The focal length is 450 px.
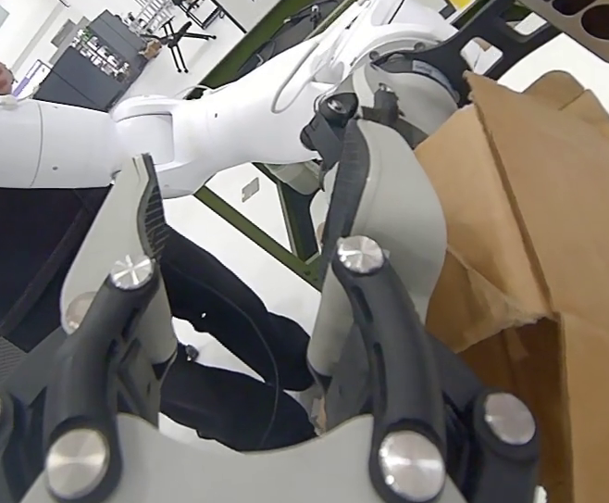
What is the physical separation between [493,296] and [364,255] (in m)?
0.045

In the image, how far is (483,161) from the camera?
131 millimetres

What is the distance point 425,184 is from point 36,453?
0.282ft

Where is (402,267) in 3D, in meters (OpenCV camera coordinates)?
(0.020, 0.003, 0.099)

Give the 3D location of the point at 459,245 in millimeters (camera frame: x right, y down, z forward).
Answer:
(43, -2, 129)

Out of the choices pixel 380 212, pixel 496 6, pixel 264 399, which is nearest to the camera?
pixel 380 212

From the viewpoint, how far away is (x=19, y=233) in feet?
2.096

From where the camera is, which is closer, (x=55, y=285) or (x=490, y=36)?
(x=490, y=36)

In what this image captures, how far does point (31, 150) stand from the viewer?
38.5cm

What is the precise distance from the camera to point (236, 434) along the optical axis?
3.021 ft

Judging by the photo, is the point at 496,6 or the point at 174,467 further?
the point at 496,6

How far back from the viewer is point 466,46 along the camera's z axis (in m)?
0.239

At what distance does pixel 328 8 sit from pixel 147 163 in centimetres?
75.3

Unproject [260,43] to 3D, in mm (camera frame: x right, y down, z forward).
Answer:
(-95, -436, 867)

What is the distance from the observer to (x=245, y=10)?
4.669 feet

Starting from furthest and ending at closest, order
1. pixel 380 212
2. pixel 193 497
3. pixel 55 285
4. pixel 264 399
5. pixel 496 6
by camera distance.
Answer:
pixel 264 399
pixel 55 285
pixel 496 6
pixel 380 212
pixel 193 497

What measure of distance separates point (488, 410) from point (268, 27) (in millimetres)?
923

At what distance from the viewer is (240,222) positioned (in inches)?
28.14

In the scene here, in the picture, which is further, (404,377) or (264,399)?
(264,399)

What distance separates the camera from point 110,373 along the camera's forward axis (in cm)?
7.1

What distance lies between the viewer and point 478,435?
7.2 cm

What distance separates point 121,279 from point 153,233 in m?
0.023

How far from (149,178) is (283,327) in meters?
0.948
